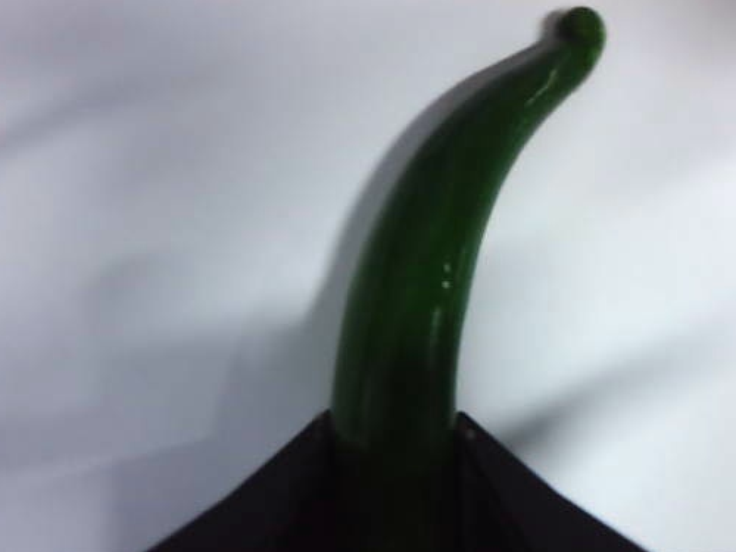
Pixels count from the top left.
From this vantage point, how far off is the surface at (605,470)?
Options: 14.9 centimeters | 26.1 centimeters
14.9 centimeters
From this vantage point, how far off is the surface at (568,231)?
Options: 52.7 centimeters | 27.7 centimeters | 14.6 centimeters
14.6 centimeters
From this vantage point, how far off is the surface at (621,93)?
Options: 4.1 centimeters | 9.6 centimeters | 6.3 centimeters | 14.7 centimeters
14.7 centimeters
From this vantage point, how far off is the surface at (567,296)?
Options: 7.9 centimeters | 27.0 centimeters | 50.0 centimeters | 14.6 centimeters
14.6 centimeters
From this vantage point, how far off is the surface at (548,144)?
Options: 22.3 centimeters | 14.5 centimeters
14.5 centimeters
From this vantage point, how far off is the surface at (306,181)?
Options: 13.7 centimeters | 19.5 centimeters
13.7 centimeters
